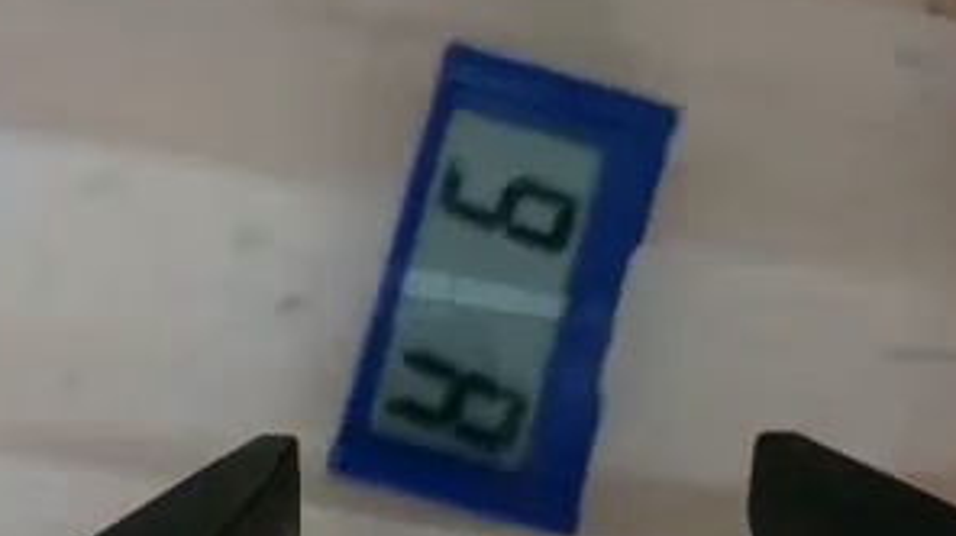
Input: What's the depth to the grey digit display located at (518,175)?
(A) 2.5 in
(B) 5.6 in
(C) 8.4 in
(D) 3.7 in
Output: (B)
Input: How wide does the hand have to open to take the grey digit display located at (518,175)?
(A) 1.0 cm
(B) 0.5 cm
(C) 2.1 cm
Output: (C)
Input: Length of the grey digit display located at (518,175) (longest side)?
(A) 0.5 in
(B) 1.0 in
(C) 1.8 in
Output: (C)
